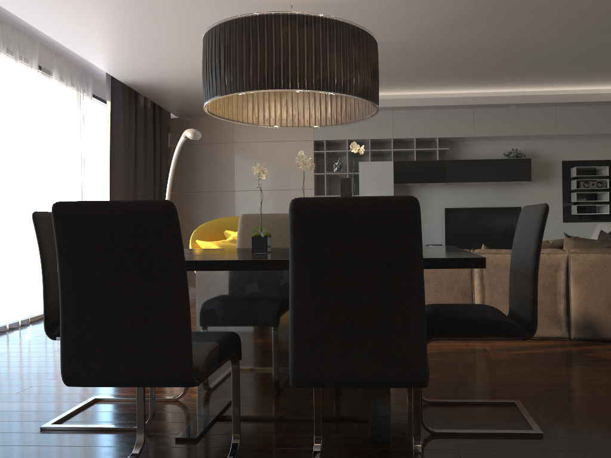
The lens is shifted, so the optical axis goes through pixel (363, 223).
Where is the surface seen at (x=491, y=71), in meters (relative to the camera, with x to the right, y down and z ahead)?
(1.53, -1.82, 6.24)

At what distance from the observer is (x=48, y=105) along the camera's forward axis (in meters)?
5.30

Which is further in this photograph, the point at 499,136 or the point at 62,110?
the point at 499,136

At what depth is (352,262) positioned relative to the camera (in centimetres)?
150

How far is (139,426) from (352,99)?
158cm

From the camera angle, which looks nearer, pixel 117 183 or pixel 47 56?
pixel 47 56

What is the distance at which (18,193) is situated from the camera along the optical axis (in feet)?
15.4

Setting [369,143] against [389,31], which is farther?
[369,143]

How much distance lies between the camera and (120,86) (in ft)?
19.8

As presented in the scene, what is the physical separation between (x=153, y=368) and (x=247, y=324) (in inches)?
33.7

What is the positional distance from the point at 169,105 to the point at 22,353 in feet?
13.3

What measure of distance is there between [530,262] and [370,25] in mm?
2800

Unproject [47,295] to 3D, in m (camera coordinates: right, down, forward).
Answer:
(-1.39, 0.32, 2.31)

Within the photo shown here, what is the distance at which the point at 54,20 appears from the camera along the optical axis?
4070 millimetres

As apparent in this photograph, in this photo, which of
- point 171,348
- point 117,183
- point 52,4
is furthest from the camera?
point 117,183

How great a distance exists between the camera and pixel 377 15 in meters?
4.05

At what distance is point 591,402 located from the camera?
2.57 meters

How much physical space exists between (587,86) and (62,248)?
6984mm

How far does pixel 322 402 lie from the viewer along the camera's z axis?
2.39m

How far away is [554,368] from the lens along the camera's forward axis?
10.4 feet

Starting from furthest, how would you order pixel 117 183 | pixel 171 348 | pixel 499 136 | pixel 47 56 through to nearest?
1. pixel 499 136
2. pixel 117 183
3. pixel 47 56
4. pixel 171 348

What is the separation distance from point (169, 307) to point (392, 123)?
620 cm

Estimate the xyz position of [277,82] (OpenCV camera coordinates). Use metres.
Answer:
(-0.33, -0.55, 2.04)
